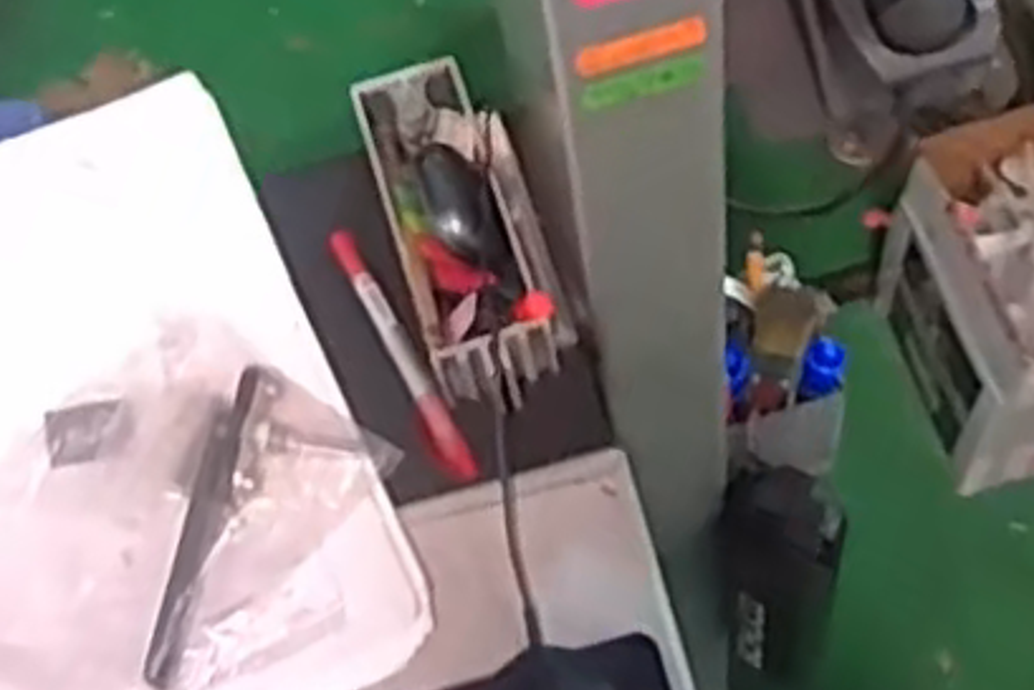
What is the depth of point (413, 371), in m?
0.639
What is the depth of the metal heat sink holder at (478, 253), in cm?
64.5
